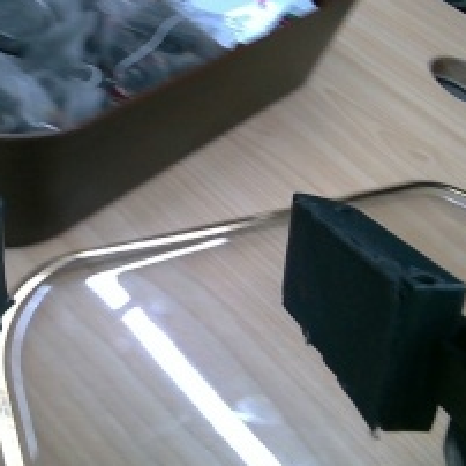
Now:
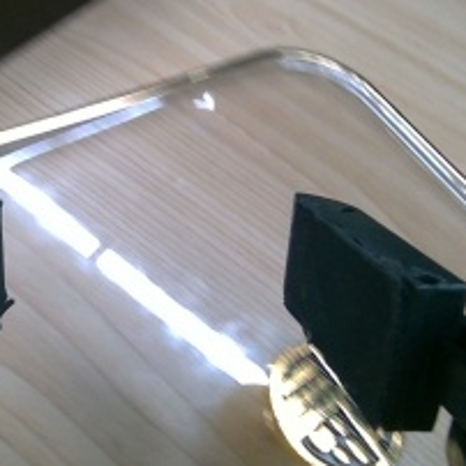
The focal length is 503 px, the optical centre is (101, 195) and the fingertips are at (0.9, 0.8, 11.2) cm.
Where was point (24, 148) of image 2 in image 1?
[209, 240]
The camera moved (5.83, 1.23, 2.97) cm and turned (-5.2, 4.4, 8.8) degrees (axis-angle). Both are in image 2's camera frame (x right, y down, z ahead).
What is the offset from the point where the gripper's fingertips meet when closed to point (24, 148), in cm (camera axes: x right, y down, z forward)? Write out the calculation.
Same point in image 1: (209, 240)
Lens distortion: small
Corrected for the turn = (209, 240) rotated by (5.2, -4.4, -8.8) degrees = (171, 180)
Shift in x = 171 - 24 = 147 px
Pixels from centre = 171 - 101 = 70 px
Depth = (focal length * move right - pixels from centre * move ahead) / shift = (503 * 5.83 - 70 * 2.97) / 147 = (2932.49 - 207.9) / 147 = 2724.59 / 147 = 18.5 cm
Right of the camera = (x - centre x) * depth / focal length = (24 - 101) * 18.5 / 503 = -2.8 cm
Down from the camera = (y - centre y) * depth / focal length = (148 - 195) * 18.5 / 503 = -1.7 cm
Offset = (right, down, depth) - fingertips = (-2.8, -1.7, 18.5) - (0.9, 0.8, 11.2) = (-3.7, -2.5, 7.3) cm
Between the fingers? no
